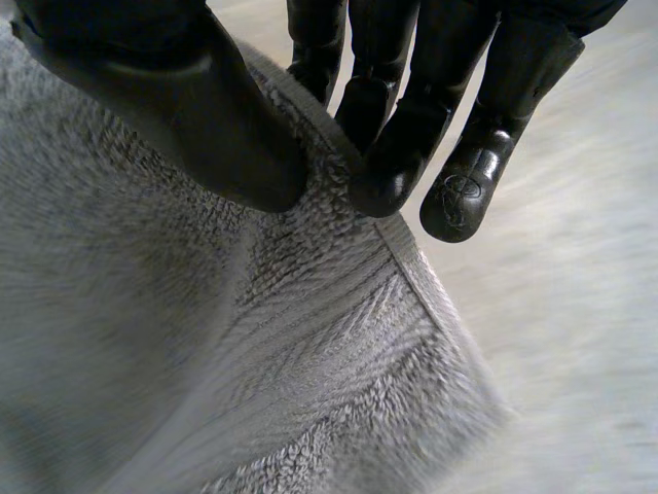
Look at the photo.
Depth of pixel (x=558, y=103) from the viewer? Reply in plain English.
Answer:
From where the picture was taken, pixel (x=558, y=103) is about 71.9 cm away.
Pixel (x=646, y=221) vs pixel (x=624, y=473): is the first one farther from the camera? (Y/N)
Answer:
Y
Would you say pixel (x=608, y=282) sits under 100 cm away from the camera? (Y/N)
Answer:
Y
Could you figure out which of pixel (x=589, y=446) and pixel (x=648, y=128) is farther away? Reply in plain English.
Answer:
For pixel (x=589, y=446) versus pixel (x=648, y=128), the deeper object is pixel (x=648, y=128).
Camera distance of pixel (x=436, y=258)? Reply in plain English.
Answer:
Pixel (x=436, y=258) is at a depth of 60.9 cm.
Report the point-to-point distance between pixel (x=648, y=128) and pixel (x=436, y=258). Reply in plain English.
Answer:
Straight-line distance, pixel (x=648, y=128) to pixel (x=436, y=258): 47.7 cm.
